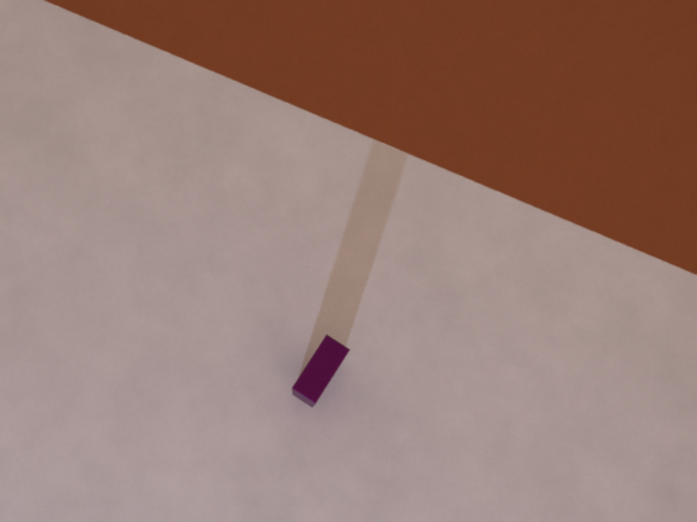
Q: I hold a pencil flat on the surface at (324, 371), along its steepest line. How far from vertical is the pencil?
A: 90°
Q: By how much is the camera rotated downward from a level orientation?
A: 77°
